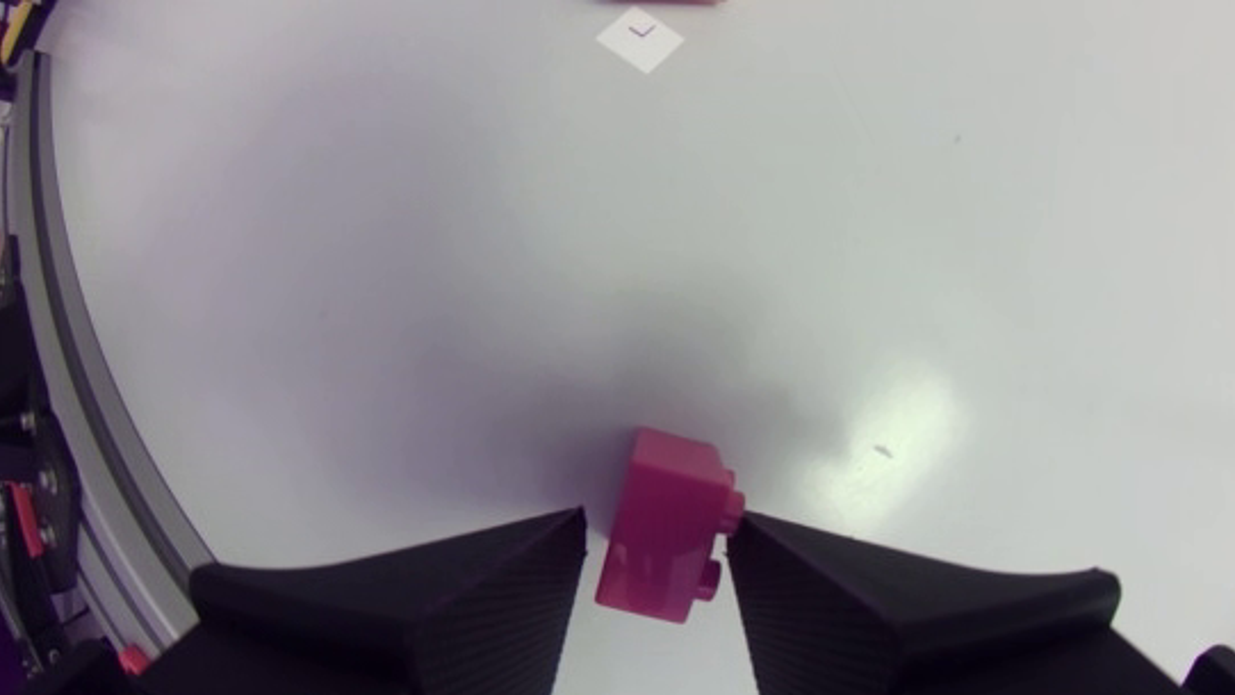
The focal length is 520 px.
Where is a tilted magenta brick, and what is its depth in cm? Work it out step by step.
Position in the image: (666, 529)
Opposite edges: (617, 515), (714, 539)
Size in pixels = sqrt((714 - 617)^2 + (539 - 515)^2) = 100 px
Actual size: about 1.9 cm
Depth = focal length * actual size / size in pixels = 520 * 1.9 / 100 = 9.9 cm
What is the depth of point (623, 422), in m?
0.124
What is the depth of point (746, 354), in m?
0.122
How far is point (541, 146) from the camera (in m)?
0.116
